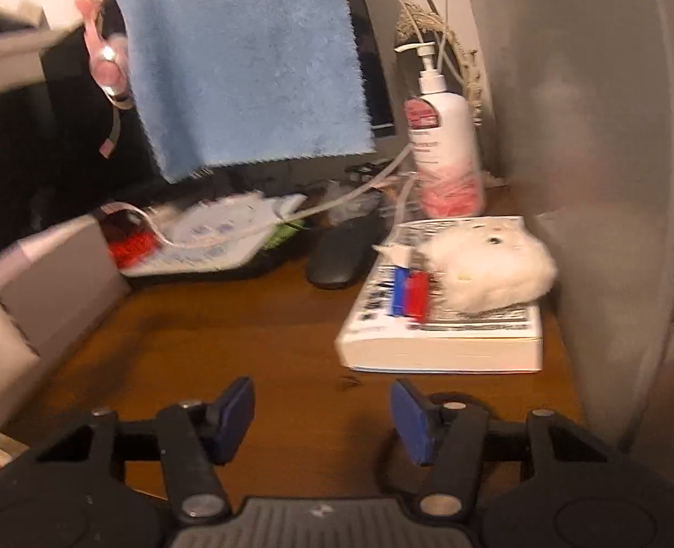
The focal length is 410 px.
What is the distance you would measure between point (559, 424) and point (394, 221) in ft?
1.163

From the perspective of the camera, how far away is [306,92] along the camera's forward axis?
1.645 ft

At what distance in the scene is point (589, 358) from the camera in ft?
0.621

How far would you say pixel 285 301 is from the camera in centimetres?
37.0

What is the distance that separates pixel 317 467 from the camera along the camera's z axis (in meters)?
0.199

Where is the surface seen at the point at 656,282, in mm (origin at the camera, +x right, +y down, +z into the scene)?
(111, 2, 108)

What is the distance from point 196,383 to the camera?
0.950ft

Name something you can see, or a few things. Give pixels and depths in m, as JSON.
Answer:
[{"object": "brown wooden desk", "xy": [195, 359], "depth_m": 0.319}, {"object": "thick book", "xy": [441, 326], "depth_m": 0.235}, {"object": "white plush toy", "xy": [490, 272], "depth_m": 0.220}, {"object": "black mouse", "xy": [342, 258], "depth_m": 0.375}]

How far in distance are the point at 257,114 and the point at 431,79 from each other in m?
0.256

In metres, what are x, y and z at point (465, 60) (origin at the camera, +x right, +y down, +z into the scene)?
(0.150, -0.249, 0.407)

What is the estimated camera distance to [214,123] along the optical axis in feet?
1.781

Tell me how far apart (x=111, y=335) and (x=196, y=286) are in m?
0.115

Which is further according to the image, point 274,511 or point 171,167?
point 171,167

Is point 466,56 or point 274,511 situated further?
point 466,56

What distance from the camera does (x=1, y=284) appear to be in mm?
308

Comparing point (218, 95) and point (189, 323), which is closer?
point (189, 323)

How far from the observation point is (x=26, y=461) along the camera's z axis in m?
0.052

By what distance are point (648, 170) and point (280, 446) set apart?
0.737 ft
